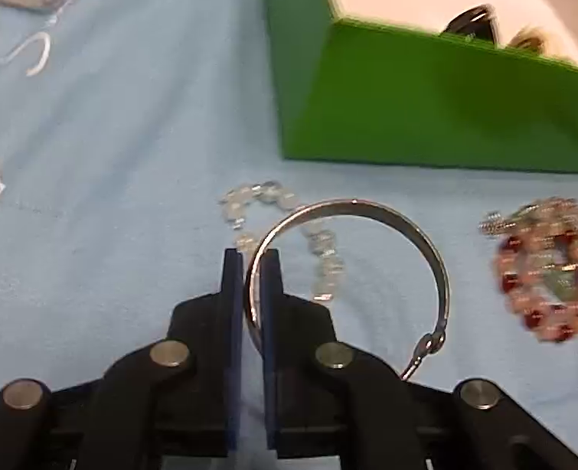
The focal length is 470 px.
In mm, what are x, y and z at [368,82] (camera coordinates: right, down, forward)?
(28, -52, 157)

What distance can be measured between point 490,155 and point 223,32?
0.15 meters

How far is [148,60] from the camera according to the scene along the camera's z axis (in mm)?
200

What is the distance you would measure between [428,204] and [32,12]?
21.7cm

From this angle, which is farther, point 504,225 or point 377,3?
point 377,3

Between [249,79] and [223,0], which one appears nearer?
[249,79]

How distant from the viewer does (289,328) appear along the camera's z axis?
94mm

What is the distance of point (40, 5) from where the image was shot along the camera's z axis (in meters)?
0.20

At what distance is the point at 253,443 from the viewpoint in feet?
0.46

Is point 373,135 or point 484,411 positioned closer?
point 484,411

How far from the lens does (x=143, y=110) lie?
0.610 feet

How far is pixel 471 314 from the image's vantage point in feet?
0.59

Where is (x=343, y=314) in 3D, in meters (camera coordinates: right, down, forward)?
(0.020, 0.029, 0.168)

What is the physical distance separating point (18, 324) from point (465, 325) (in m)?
0.16

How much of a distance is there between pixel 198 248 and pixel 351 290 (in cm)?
5.8

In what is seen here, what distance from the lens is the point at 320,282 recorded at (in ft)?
0.56

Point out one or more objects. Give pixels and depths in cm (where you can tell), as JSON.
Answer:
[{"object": "blue floral tablecloth", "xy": [111, 148], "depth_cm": 17.4}, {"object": "clear bead bracelet", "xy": [324, 243]}]

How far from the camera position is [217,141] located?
189 millimetres
